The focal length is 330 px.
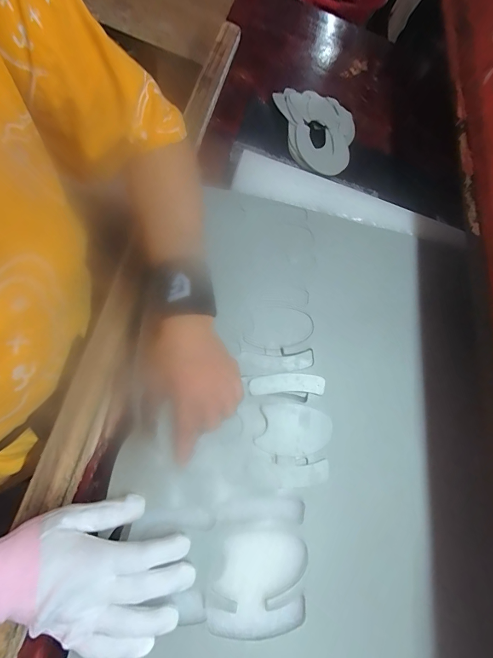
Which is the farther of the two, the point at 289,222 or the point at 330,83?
the point at 330,83

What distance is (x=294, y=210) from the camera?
45.5 cm

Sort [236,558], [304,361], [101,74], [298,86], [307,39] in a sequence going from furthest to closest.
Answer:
[307,39]
[298,86]
[304,361]
[236,558]
[101,74]

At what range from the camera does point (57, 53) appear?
8.55 inches

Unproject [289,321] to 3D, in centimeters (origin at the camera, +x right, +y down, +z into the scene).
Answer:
(5.1, -0.8, 39.0)

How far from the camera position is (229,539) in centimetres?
29.7

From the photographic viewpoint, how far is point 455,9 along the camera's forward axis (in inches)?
24.41

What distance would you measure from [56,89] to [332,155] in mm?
448

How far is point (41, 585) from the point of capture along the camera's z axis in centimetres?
23.3

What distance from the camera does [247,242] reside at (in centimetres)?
41.8

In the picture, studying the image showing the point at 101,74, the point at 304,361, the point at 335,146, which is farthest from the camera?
the point at 335,146

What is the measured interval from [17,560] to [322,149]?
2.105 ft

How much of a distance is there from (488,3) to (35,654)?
1.01m

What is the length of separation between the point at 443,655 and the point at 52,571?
0.39 metres

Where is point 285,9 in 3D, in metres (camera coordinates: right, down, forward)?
(0.086, -0.708, 0.728)

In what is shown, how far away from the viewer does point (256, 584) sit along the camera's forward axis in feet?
0.96

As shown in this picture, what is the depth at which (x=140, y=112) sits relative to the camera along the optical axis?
0.926 feet

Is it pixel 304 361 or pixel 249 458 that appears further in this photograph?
pixel 304 361

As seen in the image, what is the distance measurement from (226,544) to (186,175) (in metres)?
0.34

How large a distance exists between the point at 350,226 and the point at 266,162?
0.16 m

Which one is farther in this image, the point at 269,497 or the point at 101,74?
the point at 269,497

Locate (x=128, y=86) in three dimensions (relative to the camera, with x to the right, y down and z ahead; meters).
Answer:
(-0.094, -0.193, 0.262)

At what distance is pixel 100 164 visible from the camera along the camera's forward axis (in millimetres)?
276
